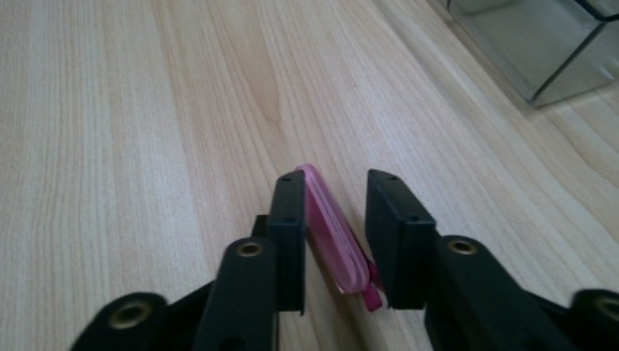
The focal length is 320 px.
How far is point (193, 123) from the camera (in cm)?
13.2
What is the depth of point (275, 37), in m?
0.155
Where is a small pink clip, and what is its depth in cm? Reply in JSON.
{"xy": [354, 271], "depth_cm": 9.4}
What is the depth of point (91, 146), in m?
0.128
